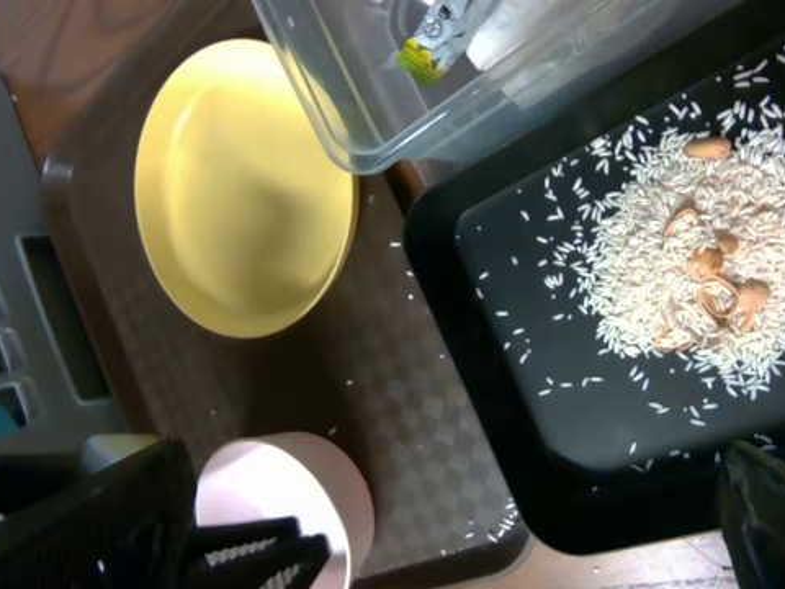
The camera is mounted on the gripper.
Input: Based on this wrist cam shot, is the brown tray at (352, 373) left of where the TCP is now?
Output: Yes.
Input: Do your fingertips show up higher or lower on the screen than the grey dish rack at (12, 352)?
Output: Lower.
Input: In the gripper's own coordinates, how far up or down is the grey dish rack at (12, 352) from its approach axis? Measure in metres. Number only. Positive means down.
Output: 0.130
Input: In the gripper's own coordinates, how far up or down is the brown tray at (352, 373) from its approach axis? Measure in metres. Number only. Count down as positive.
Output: 0.113
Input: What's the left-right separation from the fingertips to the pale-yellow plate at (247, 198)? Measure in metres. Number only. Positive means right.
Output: -0.135
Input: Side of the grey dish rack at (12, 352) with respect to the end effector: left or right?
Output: left
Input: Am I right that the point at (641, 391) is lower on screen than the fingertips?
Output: No.
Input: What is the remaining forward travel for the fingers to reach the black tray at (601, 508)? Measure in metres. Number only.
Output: 0.128
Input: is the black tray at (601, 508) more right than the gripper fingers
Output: Yes.
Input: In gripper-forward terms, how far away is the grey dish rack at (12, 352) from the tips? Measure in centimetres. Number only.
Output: 26.0
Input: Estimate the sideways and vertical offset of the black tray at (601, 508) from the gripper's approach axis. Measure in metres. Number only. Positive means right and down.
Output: 0.077, 0.141
